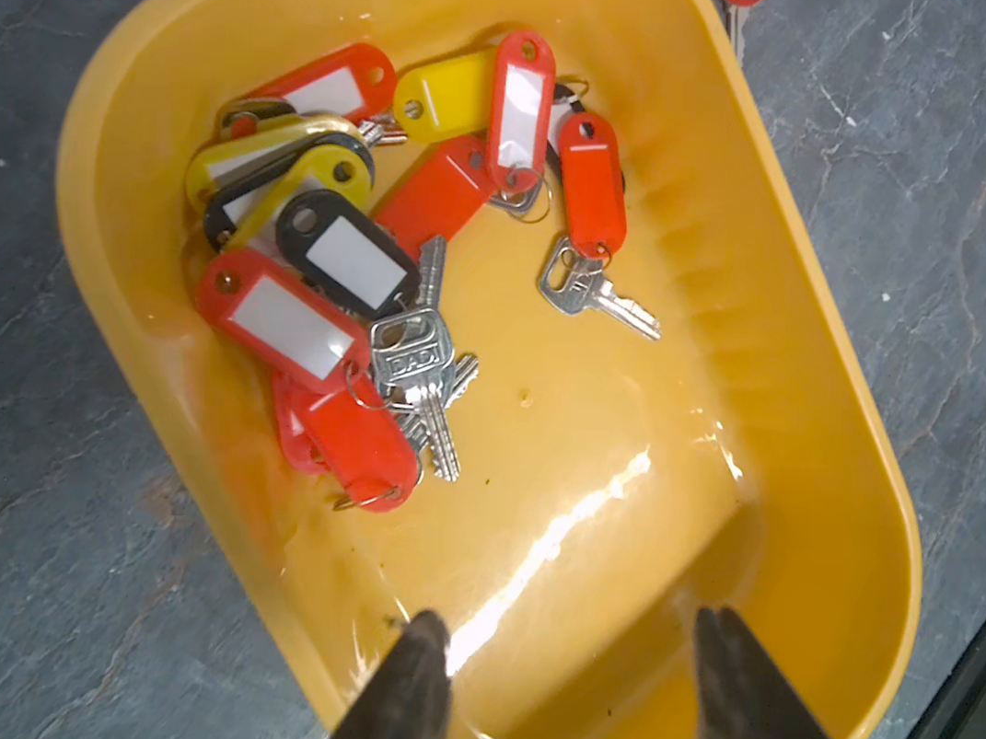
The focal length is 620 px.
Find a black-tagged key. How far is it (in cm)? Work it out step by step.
Location: (342, 251)
Edges: (285, 207), (406, 306)
Size in pixels = √((406 − 285)² + (306 − 207)²) = 156 px
Real size ≈ 4.5 cm
Depth = focal length × real size ÷ size in pixels = 620 × 4.5 ÷ 156 = 17.9 cm
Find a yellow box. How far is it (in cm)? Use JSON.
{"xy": [679, 474], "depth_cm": 23.5}
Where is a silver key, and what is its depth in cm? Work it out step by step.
Location: (587, 290)
Edges: (547, 263), (660, 338)
Size in pixels = √((660 − 547)² + (338 − 263)²) = 136 px
Real size ≈ 5.1 cm
Depth = focal length × real size ÷ size in pixels = 620 × 5.1 ÷ 136 = 23.2 cm
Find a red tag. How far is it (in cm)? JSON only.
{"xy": [587, 136], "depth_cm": 22.1}
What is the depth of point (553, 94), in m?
0.22
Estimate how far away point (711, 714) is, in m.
0.09
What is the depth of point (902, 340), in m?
0.29
